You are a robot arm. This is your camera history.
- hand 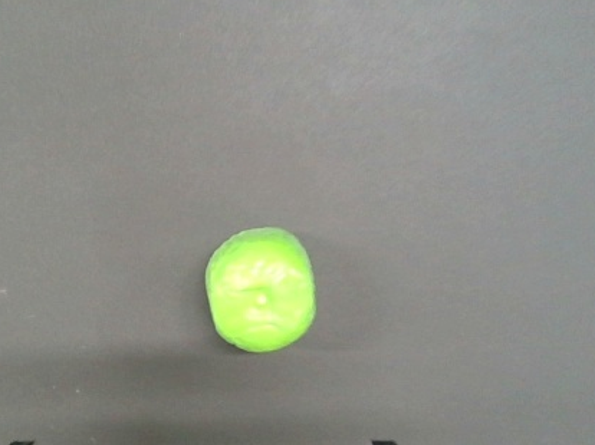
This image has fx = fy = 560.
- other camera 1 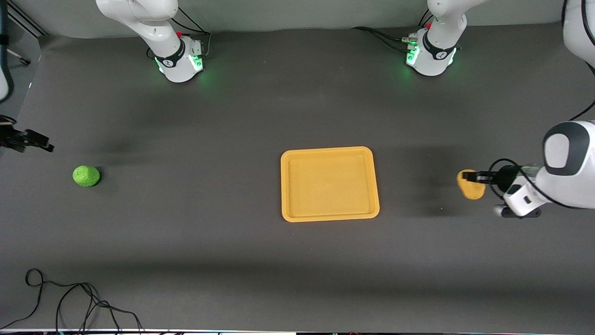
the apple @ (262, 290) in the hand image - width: 0.060 m.
